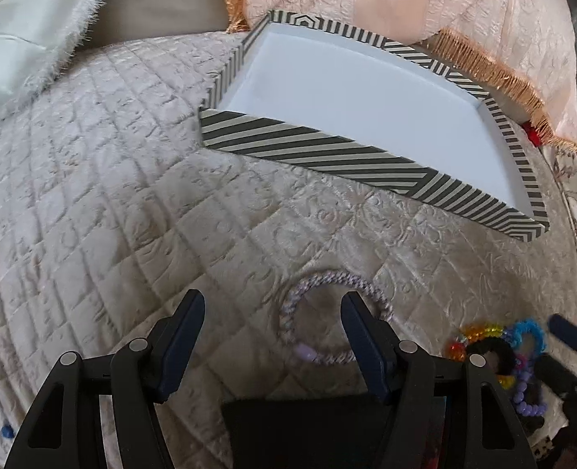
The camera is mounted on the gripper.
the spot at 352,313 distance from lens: 99 mm
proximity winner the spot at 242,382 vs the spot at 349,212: The spot at 242,382
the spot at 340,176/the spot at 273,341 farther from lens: The spot at 340,176
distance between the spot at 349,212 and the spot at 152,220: 123 mm
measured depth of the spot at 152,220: 138 mm
